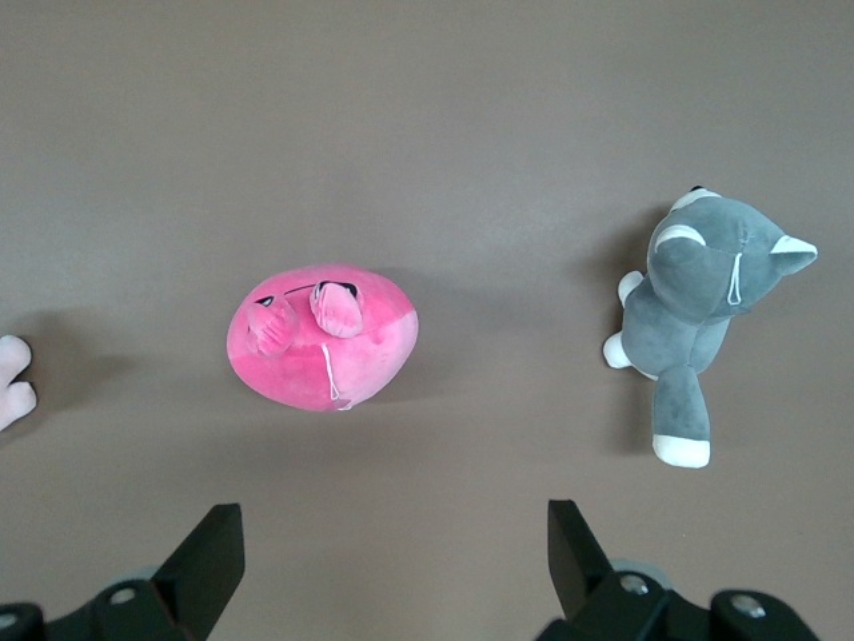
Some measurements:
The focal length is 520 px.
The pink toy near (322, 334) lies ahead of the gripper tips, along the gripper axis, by 284 mm.
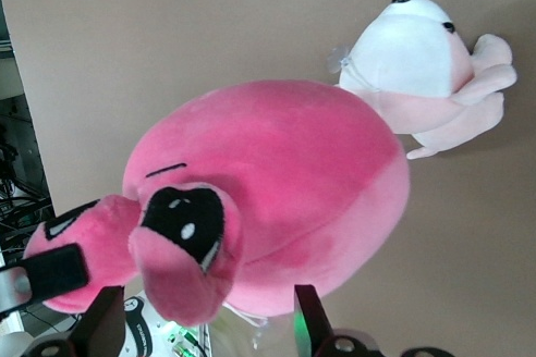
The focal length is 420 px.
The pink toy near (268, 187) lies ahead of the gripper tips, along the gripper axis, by 51 mm.
